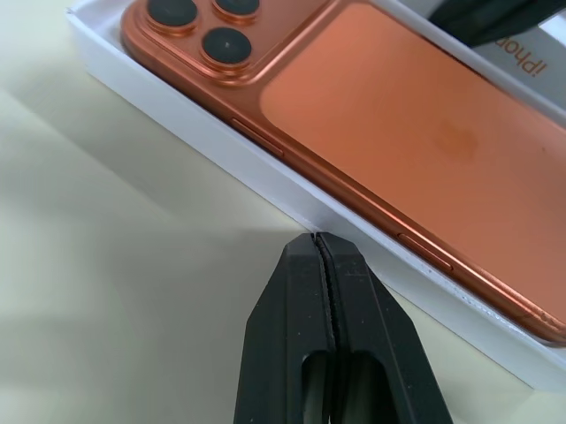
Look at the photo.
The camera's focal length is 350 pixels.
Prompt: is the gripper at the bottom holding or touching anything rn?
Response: Holding nothing; tips at or near the white box's edge

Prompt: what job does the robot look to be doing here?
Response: Packing or unpacking a phone

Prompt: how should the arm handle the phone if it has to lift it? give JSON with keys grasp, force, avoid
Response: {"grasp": "by the long side edges", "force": "gentle", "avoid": ["camera lenses", "side buttons", "scratching the back"]}

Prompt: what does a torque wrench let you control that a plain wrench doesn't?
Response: How tightly a fastener is turned

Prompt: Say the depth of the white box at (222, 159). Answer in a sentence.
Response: Judging by eye, the white box at (222, 159) is 10.2 centimetres from the camera.

